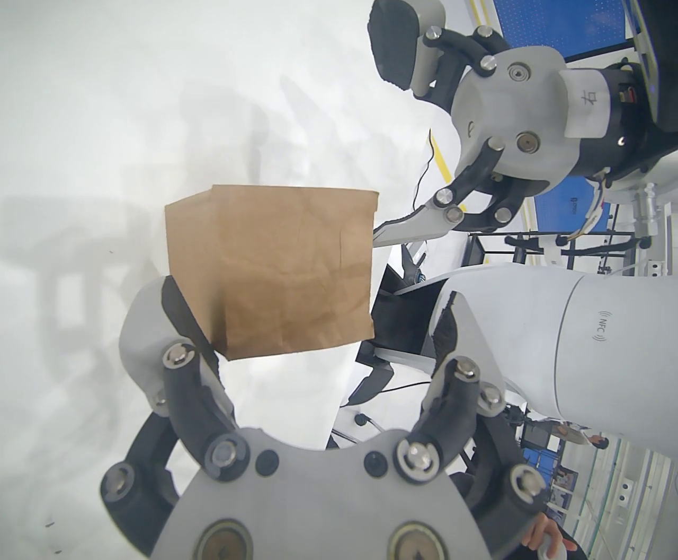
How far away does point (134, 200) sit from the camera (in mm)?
148

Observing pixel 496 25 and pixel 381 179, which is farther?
pixel 496 25

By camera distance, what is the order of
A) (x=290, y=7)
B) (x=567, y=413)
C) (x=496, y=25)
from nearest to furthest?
(x=290, y=7)
(x=567, y=413)
(x=496, y=25)

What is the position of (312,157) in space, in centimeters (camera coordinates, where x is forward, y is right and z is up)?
(24.5, -1.1, 12.4)

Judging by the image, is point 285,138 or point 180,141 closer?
point 180,141

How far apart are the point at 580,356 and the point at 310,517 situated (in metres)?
0.393

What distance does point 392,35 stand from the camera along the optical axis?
141mm

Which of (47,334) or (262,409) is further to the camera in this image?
(262,409)

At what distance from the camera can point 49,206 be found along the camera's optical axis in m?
0.120

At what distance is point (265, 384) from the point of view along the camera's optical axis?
23.3 cm

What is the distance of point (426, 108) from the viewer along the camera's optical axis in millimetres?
403

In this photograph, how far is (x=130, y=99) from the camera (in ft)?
0.457

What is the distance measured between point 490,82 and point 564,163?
0.054 meters

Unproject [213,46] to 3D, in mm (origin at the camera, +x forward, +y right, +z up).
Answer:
(168, -78, 168)

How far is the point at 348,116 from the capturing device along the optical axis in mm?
274

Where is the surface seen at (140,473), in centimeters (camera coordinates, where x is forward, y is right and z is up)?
(6.0, -4.7, -4.8)

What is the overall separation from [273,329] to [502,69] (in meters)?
0.171

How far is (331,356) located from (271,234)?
218mm

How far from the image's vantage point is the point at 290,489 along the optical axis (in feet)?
0.170

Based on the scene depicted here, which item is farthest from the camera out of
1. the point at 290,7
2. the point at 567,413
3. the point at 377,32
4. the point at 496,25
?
the point at 496,25

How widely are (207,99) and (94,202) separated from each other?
0.334 ft

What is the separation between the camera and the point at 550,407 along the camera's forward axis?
0.326 meters

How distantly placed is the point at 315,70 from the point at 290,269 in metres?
0.233
